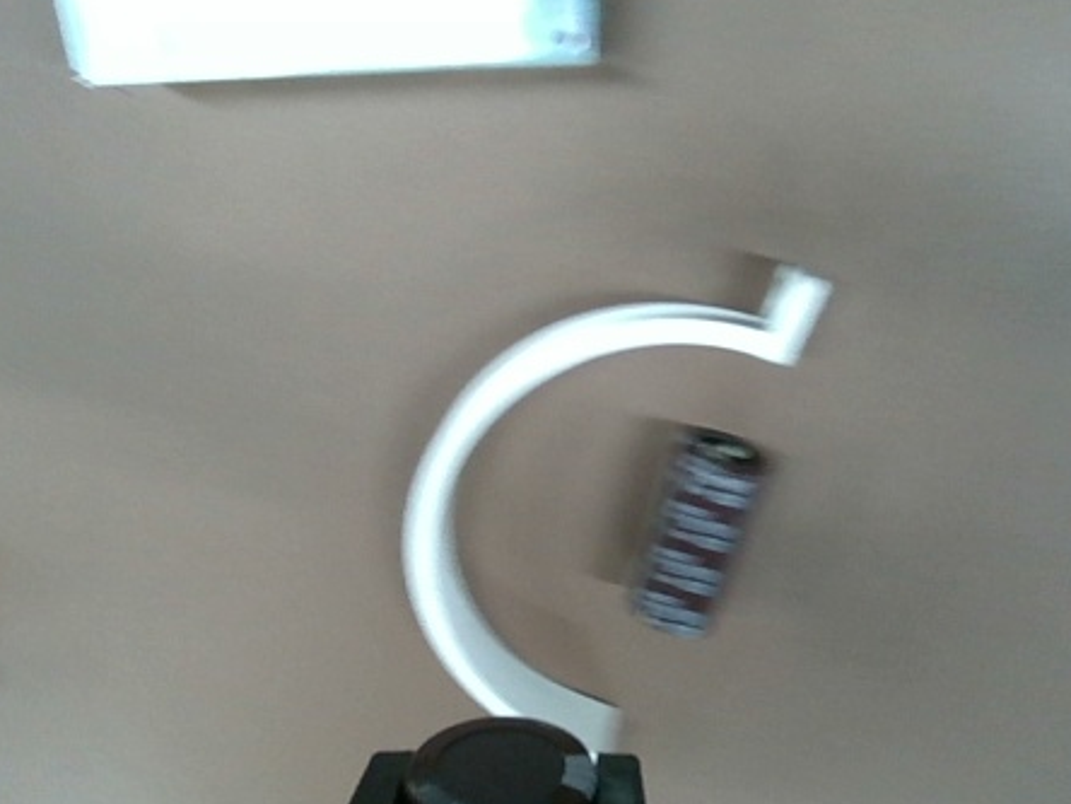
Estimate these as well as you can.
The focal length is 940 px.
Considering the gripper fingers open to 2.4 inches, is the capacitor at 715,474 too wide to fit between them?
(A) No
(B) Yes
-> (A) No
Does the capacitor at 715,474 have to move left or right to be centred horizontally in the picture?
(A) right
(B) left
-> (B) left
